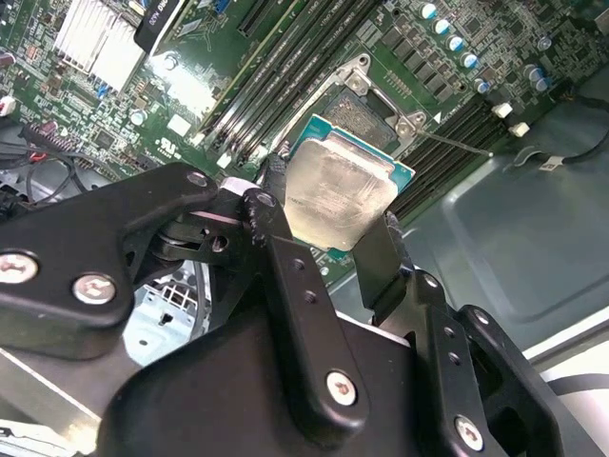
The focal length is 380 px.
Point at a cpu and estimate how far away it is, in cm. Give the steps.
Pixel: (338, 195)
Opposite edges: (286, 163), (378, 217)
Apparent size = √((378 − 286)² + (217 − 163)²) = 107 px
True size ≈ 4.2 cm
Depth = focal length × true size ÷ apparent size = 380 × 4.2 ÷ 107 = 14.9 cm
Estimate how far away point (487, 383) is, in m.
0.100
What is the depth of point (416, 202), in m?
0.296
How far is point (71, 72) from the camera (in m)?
0.246
